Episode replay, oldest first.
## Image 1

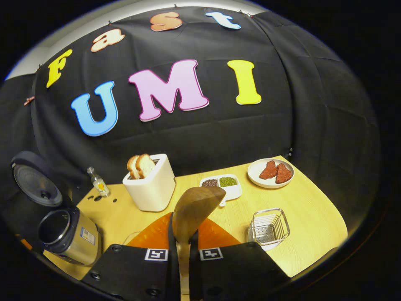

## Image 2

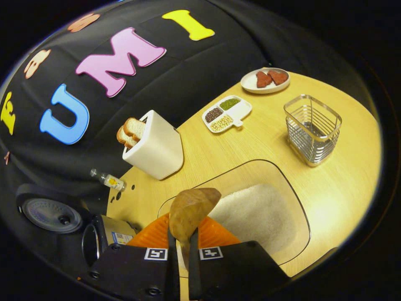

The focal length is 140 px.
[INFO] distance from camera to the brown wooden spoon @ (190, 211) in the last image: 9.3 cm
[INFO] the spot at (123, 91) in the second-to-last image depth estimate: 54.6 cm
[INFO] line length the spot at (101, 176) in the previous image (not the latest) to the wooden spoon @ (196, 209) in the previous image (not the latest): 89.0 cm
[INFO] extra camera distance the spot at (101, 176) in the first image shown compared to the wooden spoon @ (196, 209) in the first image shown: 60.6 cm
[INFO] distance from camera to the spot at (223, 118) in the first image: 68.9 cm
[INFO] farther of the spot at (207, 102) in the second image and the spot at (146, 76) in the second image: The spot at (207, 102) in the second image
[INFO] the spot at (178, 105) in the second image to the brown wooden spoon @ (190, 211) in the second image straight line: 61.7 cm
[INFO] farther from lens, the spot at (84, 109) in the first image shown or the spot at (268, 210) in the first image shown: The spot at (84, 109) in the first image shown
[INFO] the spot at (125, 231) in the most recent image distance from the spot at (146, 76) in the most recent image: 66.5 cm
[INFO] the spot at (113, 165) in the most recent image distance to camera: 66.9 cm
